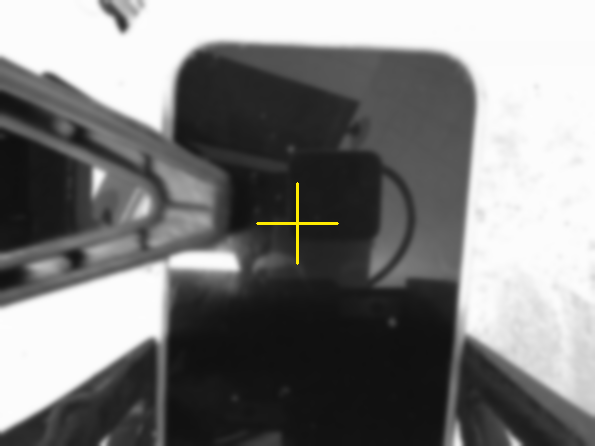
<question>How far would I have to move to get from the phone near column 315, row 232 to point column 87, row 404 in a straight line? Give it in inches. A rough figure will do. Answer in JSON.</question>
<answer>{"estimate_in": 2}</answer>
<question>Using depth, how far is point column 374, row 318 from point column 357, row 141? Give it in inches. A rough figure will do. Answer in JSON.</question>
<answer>{"estimate_in": 2}</answer>
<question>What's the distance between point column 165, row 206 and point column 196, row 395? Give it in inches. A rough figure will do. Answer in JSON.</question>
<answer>{"estimate_in": 2}</answer>
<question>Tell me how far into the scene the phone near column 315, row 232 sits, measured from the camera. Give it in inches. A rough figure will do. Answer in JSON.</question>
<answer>{"estimate_in": 4}</answer>
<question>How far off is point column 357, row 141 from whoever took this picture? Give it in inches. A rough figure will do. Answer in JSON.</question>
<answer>{"estimate_in": 4}</answer>
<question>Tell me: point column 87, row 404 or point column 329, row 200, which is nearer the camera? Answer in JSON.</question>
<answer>{"estimate": "point column 87, row 404"}</answer>
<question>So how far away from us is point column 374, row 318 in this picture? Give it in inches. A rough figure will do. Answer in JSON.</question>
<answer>{"estimate_in": 4}</answer>
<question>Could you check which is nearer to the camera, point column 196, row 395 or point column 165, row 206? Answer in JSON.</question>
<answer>{"estimate": "point column 165, row 206"}</answer>
